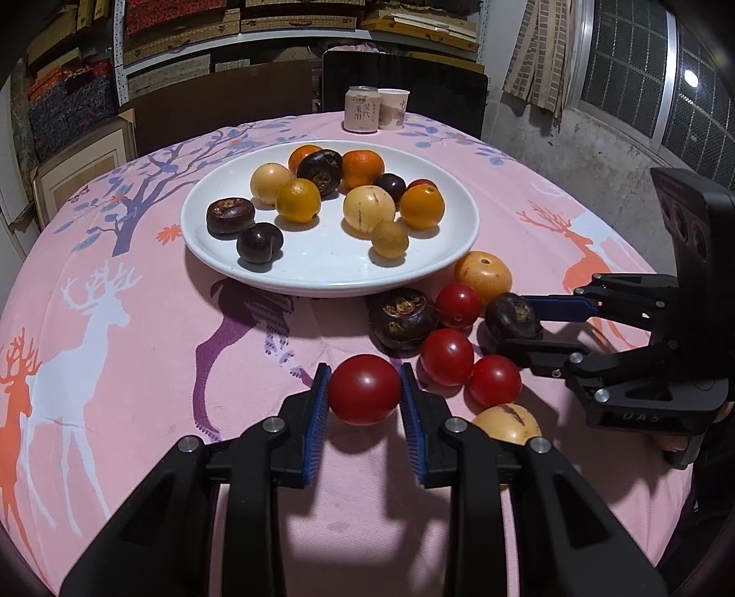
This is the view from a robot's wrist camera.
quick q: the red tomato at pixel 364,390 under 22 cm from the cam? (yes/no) yes
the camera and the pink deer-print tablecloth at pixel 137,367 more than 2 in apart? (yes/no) yes
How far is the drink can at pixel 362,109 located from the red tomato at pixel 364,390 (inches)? Somewhere around 19.3 in.
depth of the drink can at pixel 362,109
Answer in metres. It's roughly 0.419 m from the lens.
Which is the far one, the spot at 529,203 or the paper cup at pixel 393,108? That's the paper cup at pixel 393,108.
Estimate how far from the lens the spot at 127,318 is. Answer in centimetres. Close to 15.4 cm.
